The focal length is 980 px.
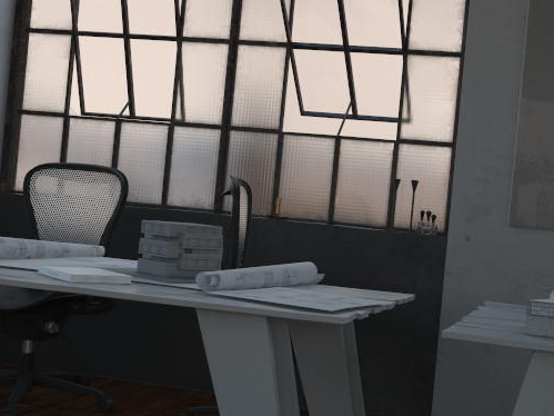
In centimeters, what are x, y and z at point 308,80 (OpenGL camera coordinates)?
(17, 68, -525)

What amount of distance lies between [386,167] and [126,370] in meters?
1.71

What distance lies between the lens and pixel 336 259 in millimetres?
4855

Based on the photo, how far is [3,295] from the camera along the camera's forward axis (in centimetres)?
447

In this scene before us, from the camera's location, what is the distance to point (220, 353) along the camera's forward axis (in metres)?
2.74

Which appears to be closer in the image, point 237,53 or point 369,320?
point 369,320

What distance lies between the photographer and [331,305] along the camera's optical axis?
2802 millimetres

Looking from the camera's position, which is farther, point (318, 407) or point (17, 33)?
point (17, 33)

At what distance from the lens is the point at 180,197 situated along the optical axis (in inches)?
208

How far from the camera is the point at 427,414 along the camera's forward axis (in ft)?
15.4

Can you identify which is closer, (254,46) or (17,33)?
(254,46)

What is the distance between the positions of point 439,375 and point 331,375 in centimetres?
125

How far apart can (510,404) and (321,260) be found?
1.15m

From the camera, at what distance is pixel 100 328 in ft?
17.2

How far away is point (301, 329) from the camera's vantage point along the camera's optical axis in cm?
346

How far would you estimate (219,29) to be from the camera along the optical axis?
525 centimetres

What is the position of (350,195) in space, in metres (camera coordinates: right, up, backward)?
(0.37, 0.06, -5.01)

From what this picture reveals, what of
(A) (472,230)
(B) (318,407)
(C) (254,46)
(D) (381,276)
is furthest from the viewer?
(C) (254,46)

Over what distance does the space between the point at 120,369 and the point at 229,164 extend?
120 cm

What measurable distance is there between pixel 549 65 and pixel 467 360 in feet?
4.61

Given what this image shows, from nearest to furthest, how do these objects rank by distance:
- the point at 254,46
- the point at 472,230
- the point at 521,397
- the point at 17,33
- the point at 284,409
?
the point at 521,397, the point at 284,409, the point at 472,230, the point at 254,46, the point at 17,33

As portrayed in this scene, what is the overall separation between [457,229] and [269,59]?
1395 millimetres

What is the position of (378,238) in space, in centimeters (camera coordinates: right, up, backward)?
(50, -15, -479)
